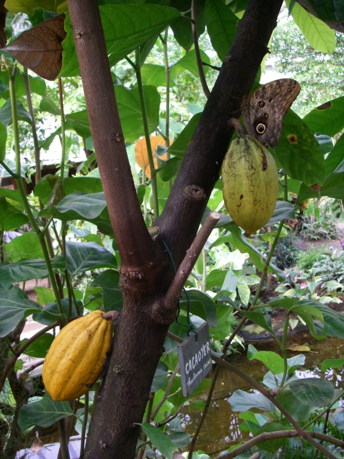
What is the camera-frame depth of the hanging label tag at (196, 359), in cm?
55.3
